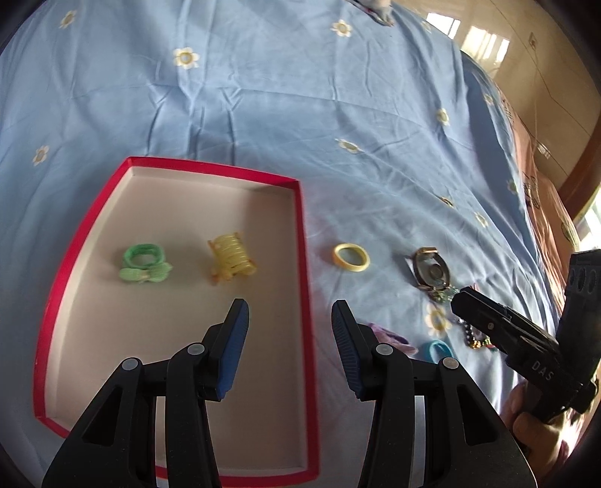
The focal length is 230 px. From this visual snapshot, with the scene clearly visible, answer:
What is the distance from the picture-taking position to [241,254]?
7.12 inches

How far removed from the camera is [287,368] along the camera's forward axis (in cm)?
16.0

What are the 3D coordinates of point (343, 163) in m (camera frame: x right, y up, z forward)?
(0.081, 0.126, 0.327)

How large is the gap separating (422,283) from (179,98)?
44.3cm

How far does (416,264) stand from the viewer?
0.807 feet

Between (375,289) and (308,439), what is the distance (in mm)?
155

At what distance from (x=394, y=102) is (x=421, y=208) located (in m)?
0.277

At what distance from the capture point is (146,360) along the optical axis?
0.133m

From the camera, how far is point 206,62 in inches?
10.98

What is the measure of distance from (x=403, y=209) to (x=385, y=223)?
1.60 inches

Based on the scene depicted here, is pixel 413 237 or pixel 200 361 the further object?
pixel 413 237

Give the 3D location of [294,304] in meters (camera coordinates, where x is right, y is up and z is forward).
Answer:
(0.004, -0.048, 0.191)

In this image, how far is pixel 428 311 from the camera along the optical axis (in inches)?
8.63

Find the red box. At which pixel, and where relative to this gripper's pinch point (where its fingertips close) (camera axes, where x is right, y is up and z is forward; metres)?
(304, 270), offset (0.013, 0.015, 0.060)

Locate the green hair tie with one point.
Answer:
(145,263)

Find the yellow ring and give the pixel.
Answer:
(351, 257)

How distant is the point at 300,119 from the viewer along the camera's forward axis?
36.5 centimetres

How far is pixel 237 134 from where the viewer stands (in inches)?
12.30

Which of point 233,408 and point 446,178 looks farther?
point 446,178

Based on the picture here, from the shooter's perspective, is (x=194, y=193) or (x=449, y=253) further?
(x=449, y=253)
